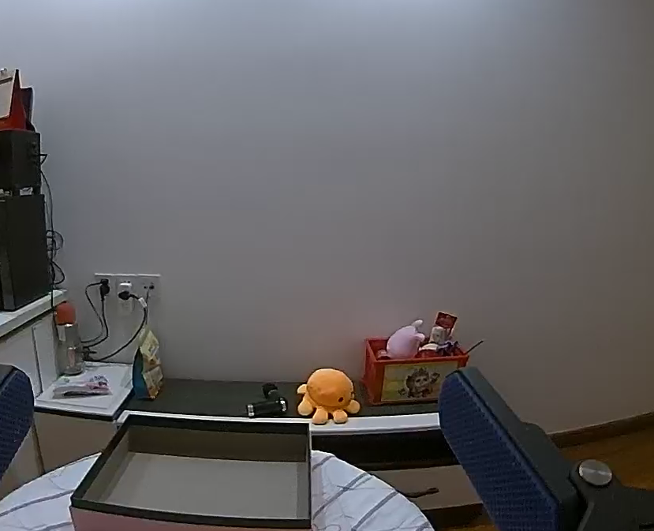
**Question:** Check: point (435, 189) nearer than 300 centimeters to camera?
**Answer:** yep

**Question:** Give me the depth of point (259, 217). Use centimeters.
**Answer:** 159.8 centimeters or so.

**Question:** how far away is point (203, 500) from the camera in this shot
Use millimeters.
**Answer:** Roughly 561 millimeters from the viewpoint.

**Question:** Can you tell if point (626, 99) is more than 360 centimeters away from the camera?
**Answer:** nope

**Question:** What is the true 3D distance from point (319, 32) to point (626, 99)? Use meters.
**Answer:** It's about 1.302 meters.

